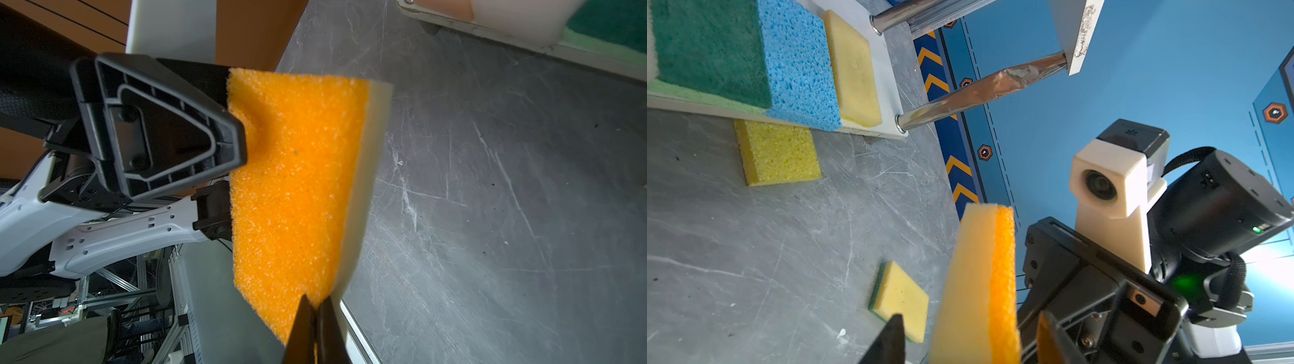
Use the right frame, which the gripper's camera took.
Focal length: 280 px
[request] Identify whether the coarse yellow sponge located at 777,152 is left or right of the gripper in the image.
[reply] Left, judging by the image.
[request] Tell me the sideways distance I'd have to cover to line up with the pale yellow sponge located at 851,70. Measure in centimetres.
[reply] Roughly 13.9 centimetres left.
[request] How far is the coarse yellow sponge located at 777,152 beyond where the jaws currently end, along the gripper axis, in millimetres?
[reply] Approx. 207 millimetres.
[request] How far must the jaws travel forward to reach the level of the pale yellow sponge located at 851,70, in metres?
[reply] 0.287 metres in the pointing direction.
